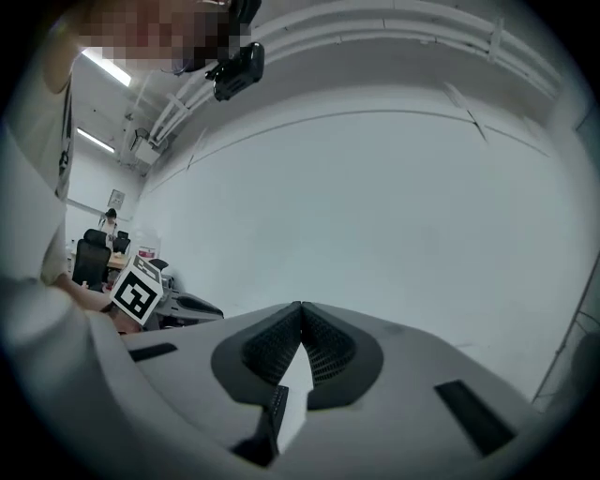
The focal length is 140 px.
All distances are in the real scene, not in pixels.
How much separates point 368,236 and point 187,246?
106.7cm

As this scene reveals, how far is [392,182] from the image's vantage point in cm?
45.4

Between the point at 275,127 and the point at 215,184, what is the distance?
0.52m

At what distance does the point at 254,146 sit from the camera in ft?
2.47

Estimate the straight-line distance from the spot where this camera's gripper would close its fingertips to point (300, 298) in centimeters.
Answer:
42.9

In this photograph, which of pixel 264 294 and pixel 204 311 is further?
pixel 264 294

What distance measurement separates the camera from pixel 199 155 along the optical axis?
104.5cm

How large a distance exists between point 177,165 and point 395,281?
2.16m

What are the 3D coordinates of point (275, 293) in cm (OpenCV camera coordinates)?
(-10.3, 22.8, 53.6)

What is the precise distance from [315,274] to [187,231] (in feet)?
3.08

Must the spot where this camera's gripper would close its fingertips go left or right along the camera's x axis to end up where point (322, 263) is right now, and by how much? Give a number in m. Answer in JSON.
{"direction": "right", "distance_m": 0.084}

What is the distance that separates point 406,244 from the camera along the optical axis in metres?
0.41

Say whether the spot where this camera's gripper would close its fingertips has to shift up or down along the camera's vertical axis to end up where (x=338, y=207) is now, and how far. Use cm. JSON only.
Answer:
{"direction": "up", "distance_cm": 16.0}

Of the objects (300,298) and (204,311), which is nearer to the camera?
(204,311)

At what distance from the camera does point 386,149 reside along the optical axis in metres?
0.48

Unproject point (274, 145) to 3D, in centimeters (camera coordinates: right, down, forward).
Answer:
(-14.8, -49.7, 69.2)

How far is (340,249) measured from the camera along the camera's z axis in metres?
0.48

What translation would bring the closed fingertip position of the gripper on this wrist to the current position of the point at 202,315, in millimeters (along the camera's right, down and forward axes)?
(-157, 78, 82)

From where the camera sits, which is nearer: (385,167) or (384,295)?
(384,295)

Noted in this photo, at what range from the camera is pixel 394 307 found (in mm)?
380

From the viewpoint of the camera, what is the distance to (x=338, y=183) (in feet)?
1.73

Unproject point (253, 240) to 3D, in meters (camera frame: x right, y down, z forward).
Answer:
(-0.213, 0.018, 0.615)

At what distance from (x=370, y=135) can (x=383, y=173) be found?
8.36 inches

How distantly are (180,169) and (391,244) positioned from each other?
1903mm

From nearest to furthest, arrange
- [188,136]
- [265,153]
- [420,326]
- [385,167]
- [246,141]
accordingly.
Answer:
1. [420,326]
2. [385,167]
3. [265,153]
4. [246,141]
5. [188,136]

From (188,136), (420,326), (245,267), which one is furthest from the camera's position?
(188,136)

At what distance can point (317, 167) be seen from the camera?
22.54 inches
